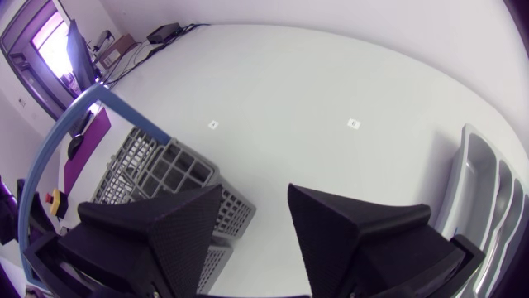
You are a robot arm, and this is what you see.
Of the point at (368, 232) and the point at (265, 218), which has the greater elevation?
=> The point at (368, 232).
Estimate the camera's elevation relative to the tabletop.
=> 9.0 in.
